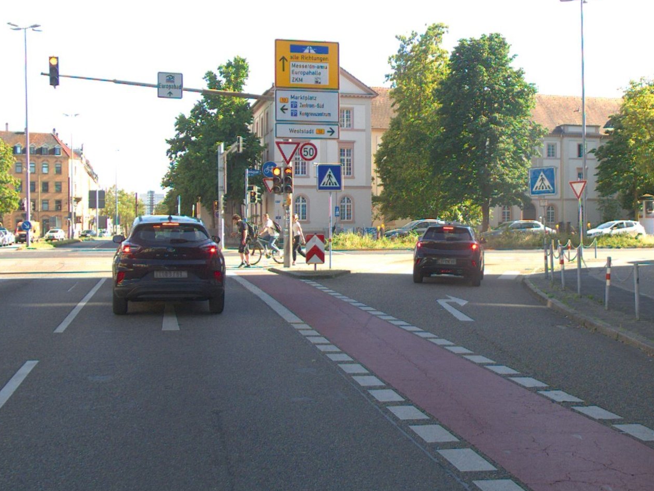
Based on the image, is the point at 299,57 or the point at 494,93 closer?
the point at 299,57

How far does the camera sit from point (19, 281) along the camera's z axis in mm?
21509

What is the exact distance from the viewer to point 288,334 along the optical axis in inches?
450

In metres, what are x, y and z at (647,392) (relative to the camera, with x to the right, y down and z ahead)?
(3.05, 1.34, 7.84)

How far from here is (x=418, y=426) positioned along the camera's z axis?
6553 millimetres

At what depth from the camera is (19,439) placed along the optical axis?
6.12 metres

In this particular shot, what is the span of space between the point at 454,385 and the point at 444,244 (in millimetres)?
13152

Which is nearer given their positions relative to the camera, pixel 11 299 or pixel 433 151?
pixel 11 299

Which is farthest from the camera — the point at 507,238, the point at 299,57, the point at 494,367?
the point at 507,238

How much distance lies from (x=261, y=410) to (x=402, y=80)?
227 ft

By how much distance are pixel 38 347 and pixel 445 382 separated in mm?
5064

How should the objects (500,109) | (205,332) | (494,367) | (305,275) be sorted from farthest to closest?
(500,109) → (305,275) → (205,332) → (494,367)

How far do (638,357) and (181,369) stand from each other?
5428 mm

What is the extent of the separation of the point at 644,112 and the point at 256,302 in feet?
133

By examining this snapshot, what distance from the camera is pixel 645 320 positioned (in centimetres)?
1282

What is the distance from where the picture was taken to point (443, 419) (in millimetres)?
6772

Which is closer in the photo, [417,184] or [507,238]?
[507,238]

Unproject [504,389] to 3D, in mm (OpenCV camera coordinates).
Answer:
(1696, 1312, 7971)

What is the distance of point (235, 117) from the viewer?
73592 millimetres

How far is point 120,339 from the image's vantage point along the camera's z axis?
11091 mm

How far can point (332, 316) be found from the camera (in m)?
13.7

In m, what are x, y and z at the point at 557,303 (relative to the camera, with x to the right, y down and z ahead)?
(4.53, 1.09, 16.24)

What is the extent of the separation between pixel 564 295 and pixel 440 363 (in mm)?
8902
